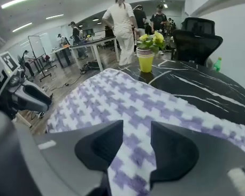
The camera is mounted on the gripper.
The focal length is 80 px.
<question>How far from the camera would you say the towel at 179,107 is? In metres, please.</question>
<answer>The distance from the camera to the towel at 179,107 is 0.173 metres.</answer>
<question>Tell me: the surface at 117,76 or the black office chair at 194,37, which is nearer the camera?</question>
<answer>Between the surface at 117,76 and the black office chair at 194,37, the one closer to the camera is the surface at 117,76.</answer>
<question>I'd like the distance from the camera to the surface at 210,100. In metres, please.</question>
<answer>The camera is separated from the surface at 210,100 by 0.163 metres.</answer>
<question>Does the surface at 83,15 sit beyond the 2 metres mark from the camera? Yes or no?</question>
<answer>Yes</answer>
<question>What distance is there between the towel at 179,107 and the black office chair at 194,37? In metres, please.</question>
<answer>From the towel at 179,107 to the black office chair at 194,37 it is 0.800 metres.</answer>
